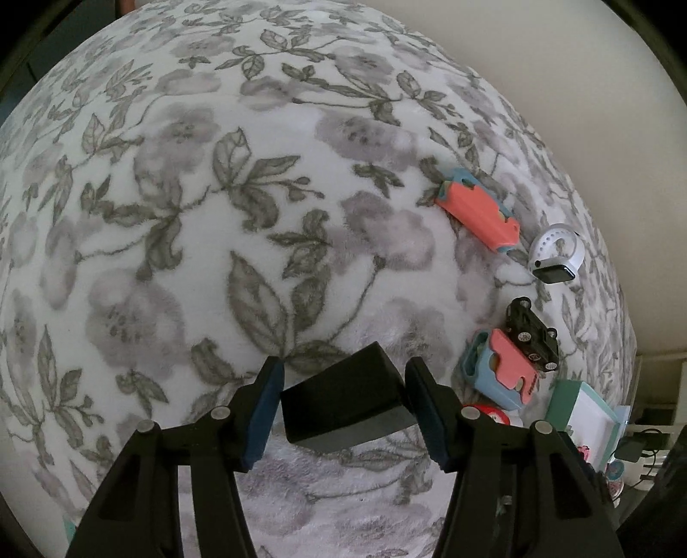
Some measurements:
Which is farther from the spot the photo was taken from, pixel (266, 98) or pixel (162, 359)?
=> Pixel (266, 98).
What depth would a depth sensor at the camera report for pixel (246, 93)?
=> 5.7in.
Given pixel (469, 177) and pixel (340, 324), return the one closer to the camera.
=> Pixel (340, 324).
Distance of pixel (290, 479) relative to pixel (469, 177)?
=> 9.0in.
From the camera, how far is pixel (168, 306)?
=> 4.6in.
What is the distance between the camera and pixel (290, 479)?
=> 4.7in.
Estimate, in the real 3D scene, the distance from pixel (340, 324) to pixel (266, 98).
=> 6.6in.
